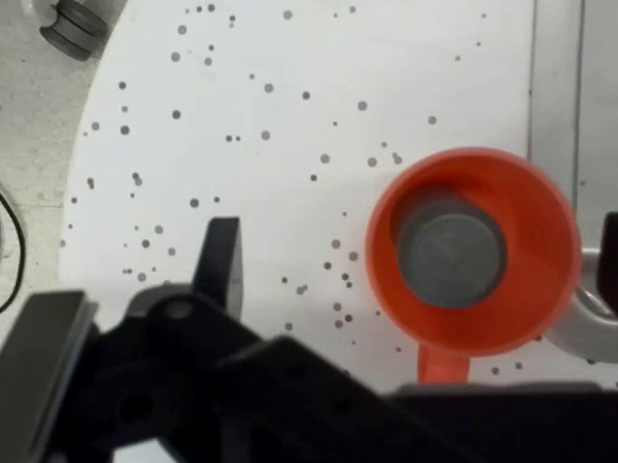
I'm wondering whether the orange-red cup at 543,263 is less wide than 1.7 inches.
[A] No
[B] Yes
A
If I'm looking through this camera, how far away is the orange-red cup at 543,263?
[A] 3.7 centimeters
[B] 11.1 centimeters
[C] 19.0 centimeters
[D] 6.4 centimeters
C
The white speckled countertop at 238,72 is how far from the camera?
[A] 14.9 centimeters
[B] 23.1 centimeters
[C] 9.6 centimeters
B
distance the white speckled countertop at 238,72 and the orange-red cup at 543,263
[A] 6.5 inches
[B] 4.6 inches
B
